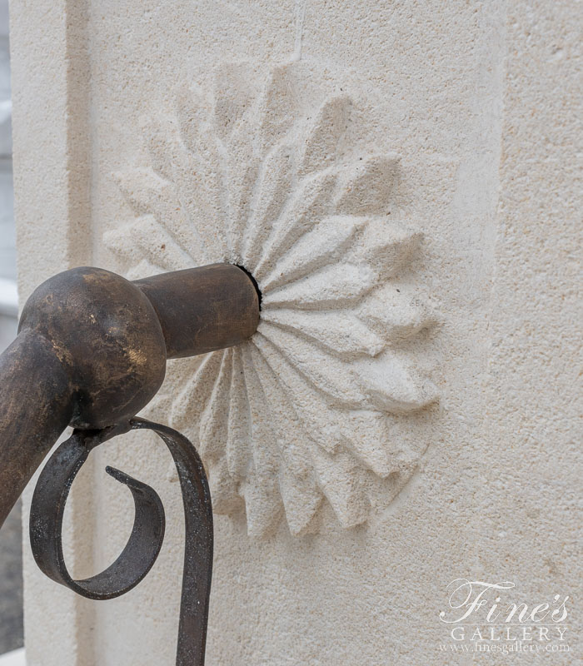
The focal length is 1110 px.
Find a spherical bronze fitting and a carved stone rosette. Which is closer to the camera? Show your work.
Spherical bronze fitting: pixel (100, 341), depth ~ 47.7 cm
Carved stone rosette: pixel (309, 289), depth ~ 54.8 cm
Compare the depths: 47.7 < 54.8
Closer: spherical bronze fitting
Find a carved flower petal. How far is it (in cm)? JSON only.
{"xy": [288, 449], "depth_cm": 57.4}
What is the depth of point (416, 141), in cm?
52.5
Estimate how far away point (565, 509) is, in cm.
48.2
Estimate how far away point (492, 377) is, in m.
0.501
